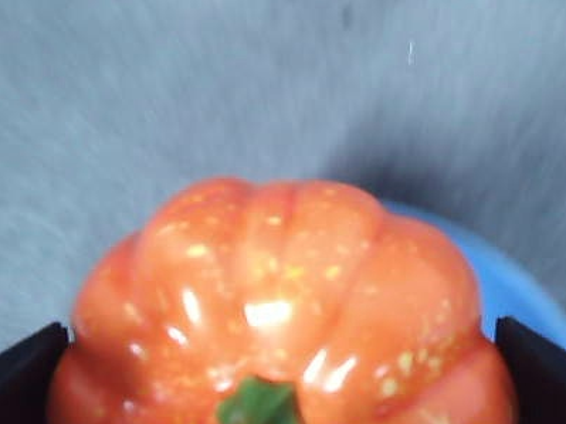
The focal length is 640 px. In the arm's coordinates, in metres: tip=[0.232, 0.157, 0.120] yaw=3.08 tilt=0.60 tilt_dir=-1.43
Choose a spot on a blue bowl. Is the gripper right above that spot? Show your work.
Blue bowl: pixel (511, 292)
Going straight down, the gripper lands at: (285, 341)
Error right in the picture ≈ 0.054 m
Error up in the picture ≈ 0.013 m
Picture right, in the arm's axes = (cos(yaw), sin(yaw)) = (cos(3.08), sin(3.08)) = (-0.998, 0.062)
Picture up, in the arm's axes = (-sin(yaw), cos(yaw)) = (-0.062, -0.998)
Move = error right × picture right + error up × picture up = 0.054 × (-0.998, 0.062) + 0.013 × (-0.062, -0.998) = (-0.055, -0.010) m
Target = tip + move = (0.232, 0.157) + (-0.055, -0.010) = (0.177, 0.147) m
Distance to move = √((-0.055)² + (-0.010)²) = 0.056 m
Lined up (within 0.02 m)? 0.056 ≥ 0.02, so no
